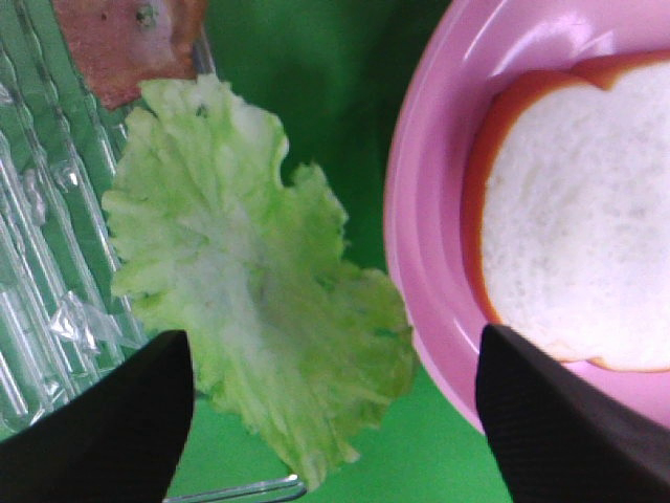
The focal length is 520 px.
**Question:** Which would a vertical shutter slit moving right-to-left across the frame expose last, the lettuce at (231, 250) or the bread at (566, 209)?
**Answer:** the lettuce

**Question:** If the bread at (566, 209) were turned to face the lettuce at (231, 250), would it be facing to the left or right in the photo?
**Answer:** left

